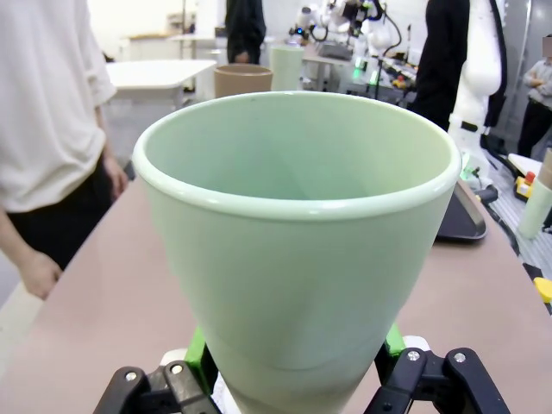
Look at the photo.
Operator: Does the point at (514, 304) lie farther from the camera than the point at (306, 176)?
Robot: yes
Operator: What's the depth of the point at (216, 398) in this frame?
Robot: 210 mm
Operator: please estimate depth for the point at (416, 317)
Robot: 286 mm
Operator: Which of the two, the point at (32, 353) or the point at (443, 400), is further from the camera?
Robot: the point at (32, 353)
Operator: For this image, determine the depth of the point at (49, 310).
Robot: 246 mm
